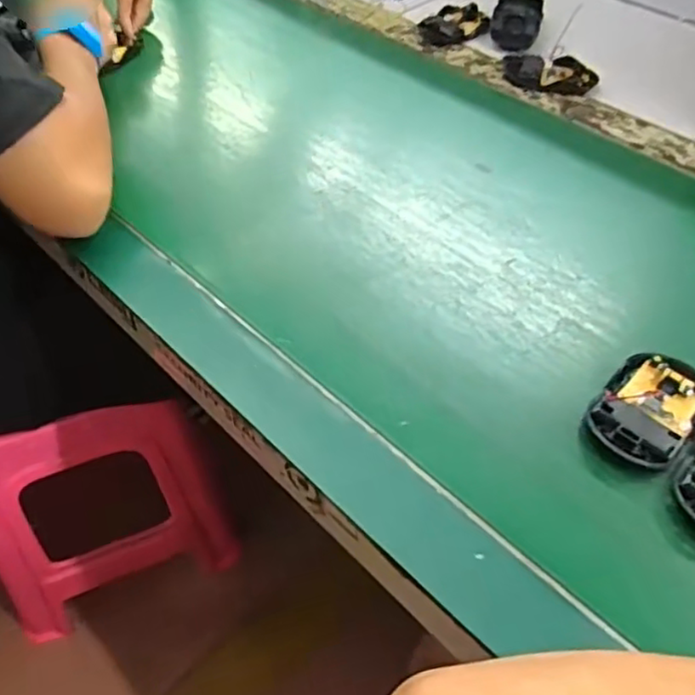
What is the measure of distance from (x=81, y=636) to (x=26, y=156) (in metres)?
0.92

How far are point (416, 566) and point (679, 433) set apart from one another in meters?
0.19

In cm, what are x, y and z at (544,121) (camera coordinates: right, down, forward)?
(19.2, -22.5, 67.1)

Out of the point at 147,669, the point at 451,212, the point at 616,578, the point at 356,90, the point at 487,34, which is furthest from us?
the point at 147,669

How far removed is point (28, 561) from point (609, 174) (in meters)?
0.87

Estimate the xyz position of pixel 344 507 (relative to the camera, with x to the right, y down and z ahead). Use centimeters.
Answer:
(-0.4, 9.6, 39.5)

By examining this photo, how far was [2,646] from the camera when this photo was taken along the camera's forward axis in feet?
3.37

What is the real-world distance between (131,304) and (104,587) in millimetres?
709

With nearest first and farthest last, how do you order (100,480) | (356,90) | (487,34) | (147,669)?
(356,90) < (487,34) < (100,480) < (147,669)

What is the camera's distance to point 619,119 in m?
0.68

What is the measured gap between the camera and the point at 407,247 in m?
0.56

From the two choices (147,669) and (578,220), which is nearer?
(578,220)

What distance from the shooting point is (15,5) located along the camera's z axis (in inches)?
25.91

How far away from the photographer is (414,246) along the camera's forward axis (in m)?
0.55

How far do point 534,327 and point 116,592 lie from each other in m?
0.85

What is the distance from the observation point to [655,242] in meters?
0.58

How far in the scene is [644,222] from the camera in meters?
0.59

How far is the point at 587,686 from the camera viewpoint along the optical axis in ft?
0.95

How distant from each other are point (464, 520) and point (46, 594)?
0.79 meters

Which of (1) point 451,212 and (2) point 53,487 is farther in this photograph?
(2) point 53,487

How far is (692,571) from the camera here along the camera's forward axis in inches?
15.42

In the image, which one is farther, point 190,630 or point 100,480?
point 190,630

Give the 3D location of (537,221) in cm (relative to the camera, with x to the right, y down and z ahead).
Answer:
(16.1, -10.9, 58.5)
